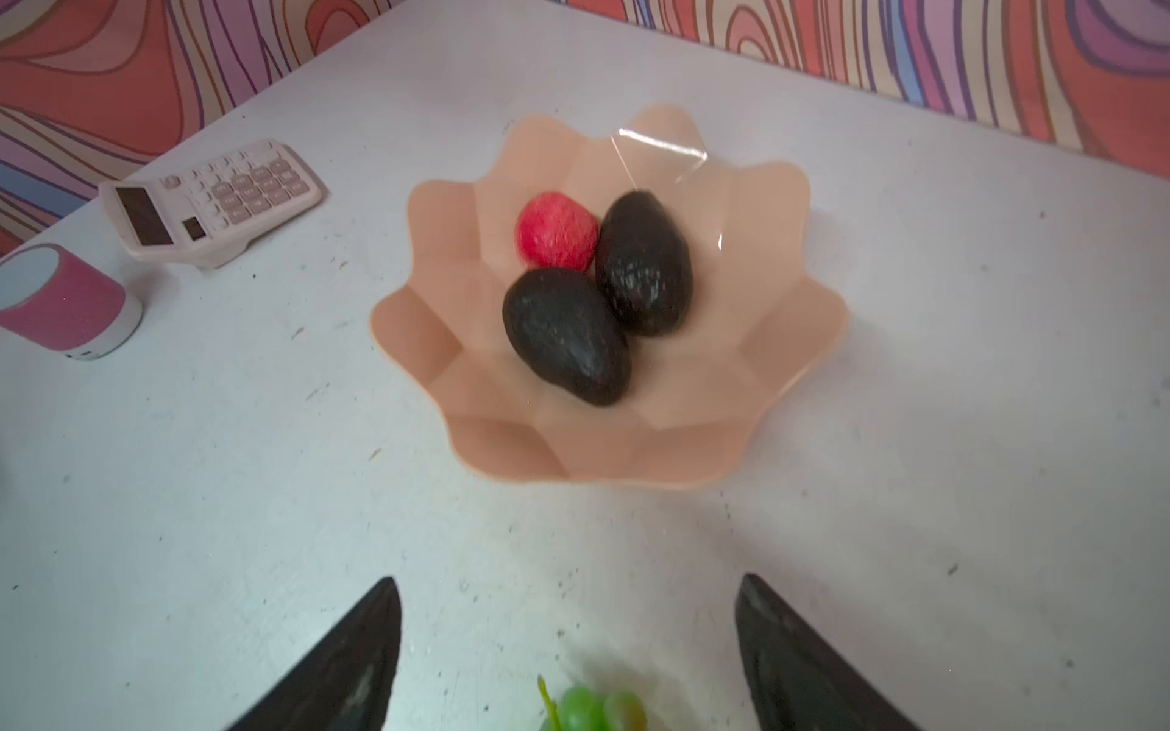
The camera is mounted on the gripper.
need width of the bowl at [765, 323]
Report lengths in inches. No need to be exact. Approximately 9 inches.
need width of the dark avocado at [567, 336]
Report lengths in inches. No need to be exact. Approximately 2 inches.
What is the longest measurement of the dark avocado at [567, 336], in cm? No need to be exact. Approximately 9 centimeters.
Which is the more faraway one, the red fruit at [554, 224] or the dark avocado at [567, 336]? The red fruit.
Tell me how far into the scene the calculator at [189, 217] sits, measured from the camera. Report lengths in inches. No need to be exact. Approximately 14 inches.
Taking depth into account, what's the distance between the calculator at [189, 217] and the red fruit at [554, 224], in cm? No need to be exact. Approximately 33 centimeters.
